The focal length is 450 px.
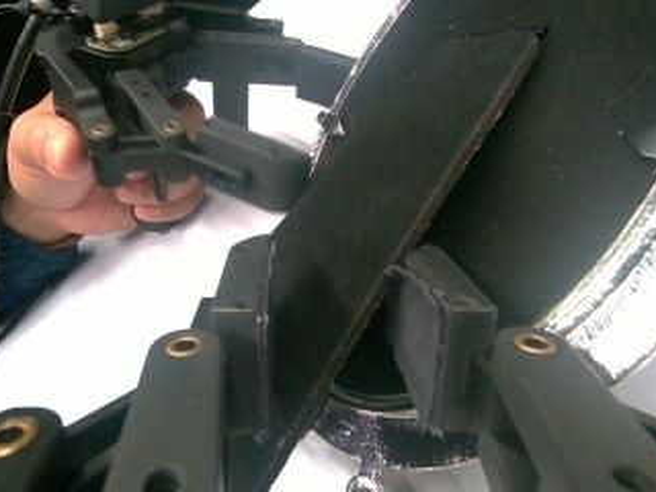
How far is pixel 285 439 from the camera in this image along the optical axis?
0.084 meters

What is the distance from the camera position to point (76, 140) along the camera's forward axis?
0.180m

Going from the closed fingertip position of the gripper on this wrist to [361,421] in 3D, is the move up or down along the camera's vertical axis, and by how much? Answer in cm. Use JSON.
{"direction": "down", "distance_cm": 3.2}

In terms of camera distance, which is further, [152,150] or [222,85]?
[222,85]

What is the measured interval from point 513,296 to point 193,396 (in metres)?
0.064

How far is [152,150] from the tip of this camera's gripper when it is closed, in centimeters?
8.2

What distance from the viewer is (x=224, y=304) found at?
0.074 metres

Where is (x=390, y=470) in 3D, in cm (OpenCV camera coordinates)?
(1.3, 4.8, 9.6)

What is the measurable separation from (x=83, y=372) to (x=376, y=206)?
0.587 ft

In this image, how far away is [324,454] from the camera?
0.437ft

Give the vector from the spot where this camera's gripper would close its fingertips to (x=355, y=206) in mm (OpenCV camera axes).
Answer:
(7, -17, 3)

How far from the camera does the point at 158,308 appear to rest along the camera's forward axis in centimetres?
21.2

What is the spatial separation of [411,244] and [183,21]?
165mm

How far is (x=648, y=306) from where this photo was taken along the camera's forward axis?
7.5 cm

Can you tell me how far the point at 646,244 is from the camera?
78 millimetres

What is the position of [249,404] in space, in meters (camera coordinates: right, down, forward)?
(-0.014, 0.027, 0.075)

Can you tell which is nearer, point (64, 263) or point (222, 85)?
point (222, 85)

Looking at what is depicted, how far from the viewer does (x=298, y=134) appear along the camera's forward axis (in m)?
0.257

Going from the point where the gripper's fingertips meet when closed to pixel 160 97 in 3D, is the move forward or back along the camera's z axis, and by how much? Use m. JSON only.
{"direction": "forward", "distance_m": 0.048}

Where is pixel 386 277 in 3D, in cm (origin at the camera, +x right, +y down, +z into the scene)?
(1.2, 0.6, 9.2)

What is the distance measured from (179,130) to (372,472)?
0.120 meters

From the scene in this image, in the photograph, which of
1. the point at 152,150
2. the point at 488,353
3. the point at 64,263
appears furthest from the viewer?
the point at 64,263

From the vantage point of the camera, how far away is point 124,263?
0.255 meters

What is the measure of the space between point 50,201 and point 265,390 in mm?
211

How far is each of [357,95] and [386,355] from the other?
0.354 ft

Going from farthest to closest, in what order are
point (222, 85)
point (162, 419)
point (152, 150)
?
point (222, 85) > point (152, 150) > point (162, 419)
